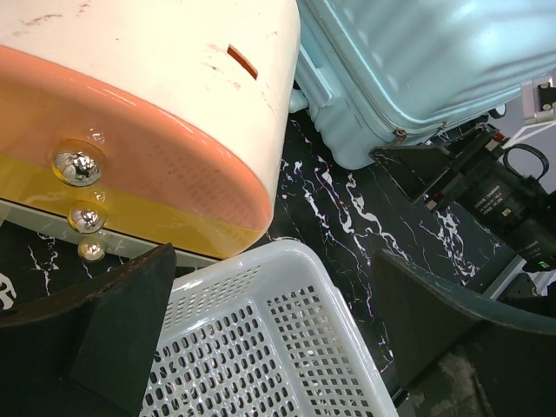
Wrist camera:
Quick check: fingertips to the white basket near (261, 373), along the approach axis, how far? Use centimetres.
1.9 cm

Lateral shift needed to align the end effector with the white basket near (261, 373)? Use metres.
Left: 0.018 m

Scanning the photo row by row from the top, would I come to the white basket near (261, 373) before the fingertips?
No

